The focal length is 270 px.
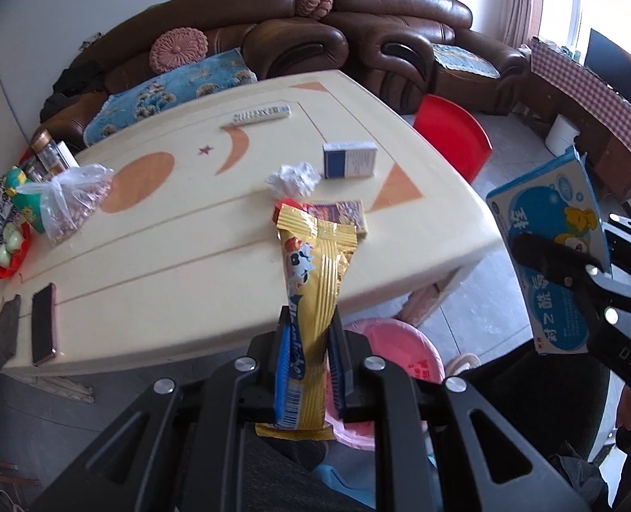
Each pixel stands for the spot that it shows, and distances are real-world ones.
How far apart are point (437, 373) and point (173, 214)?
0.569m

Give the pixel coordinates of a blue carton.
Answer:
[557, 236]

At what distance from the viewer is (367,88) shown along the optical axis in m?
1.253

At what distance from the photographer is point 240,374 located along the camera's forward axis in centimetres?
7.5

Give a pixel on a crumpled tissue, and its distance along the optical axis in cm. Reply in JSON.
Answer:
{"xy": [293, 179], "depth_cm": 38.4}

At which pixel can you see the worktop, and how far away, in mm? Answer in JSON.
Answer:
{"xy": [180, 248], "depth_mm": 373}

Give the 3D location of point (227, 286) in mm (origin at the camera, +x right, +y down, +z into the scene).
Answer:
(-116, 40, 336)

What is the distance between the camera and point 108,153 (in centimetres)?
58.3

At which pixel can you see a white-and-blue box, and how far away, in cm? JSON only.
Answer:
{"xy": [348, 158], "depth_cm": 40.2}

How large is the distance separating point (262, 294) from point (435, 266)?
0.236m

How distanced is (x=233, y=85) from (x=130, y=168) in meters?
0.744

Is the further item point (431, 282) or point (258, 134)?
point (258, 134)

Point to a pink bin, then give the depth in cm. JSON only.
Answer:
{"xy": [401, 352], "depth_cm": 55.8}

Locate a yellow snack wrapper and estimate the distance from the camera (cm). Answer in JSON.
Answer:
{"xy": [310, 283], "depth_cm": 11.0}

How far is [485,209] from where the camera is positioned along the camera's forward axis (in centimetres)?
39.5

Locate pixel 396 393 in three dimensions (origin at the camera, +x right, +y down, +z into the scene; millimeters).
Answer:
(23, 39, 65)

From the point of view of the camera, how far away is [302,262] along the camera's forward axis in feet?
0.367

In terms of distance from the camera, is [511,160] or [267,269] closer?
[267,269]

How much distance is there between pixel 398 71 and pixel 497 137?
84.5 cm

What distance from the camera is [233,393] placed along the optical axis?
0.217 feet

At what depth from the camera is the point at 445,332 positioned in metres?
0.740

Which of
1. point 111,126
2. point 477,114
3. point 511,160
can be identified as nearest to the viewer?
point 111,126

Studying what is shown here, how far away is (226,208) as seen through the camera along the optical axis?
41.3 centimetres
